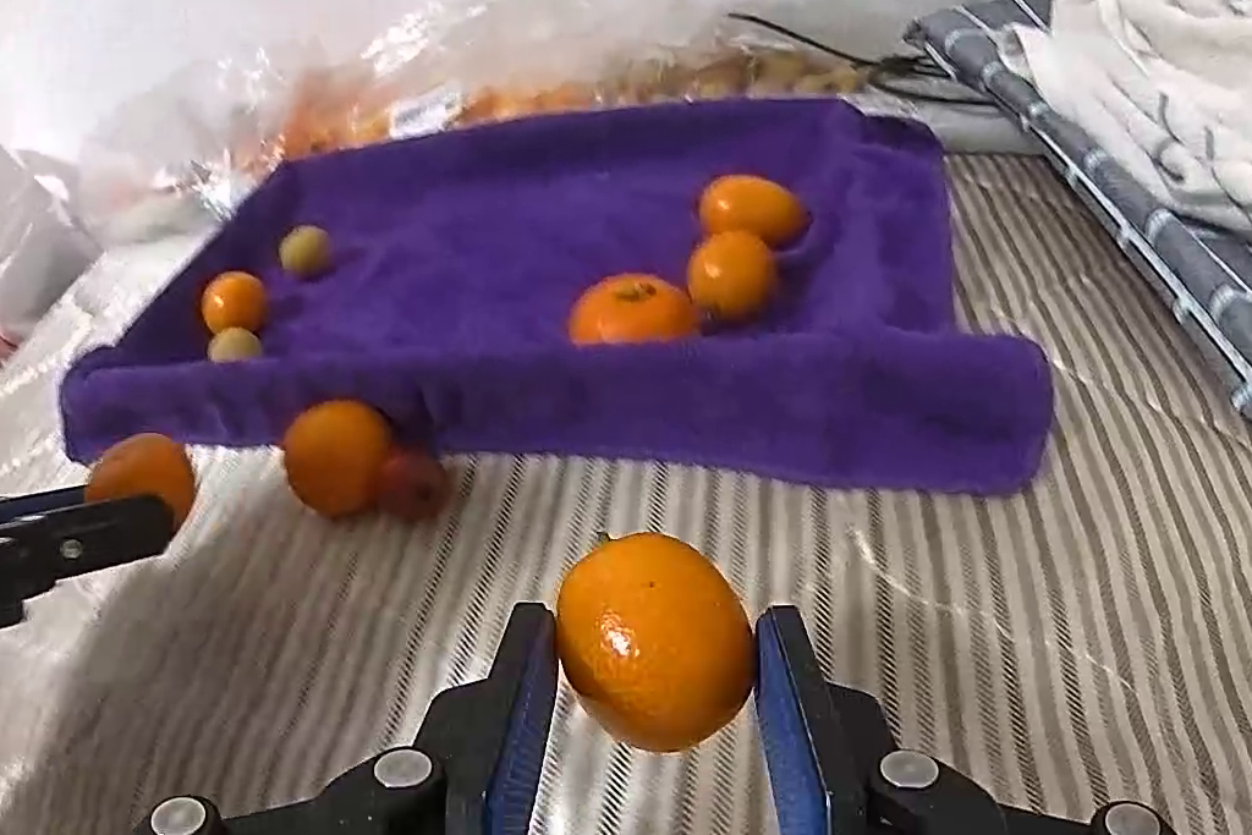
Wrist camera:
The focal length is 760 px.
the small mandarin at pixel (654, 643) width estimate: 2.9 cm
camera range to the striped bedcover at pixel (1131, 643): 16.2 cm
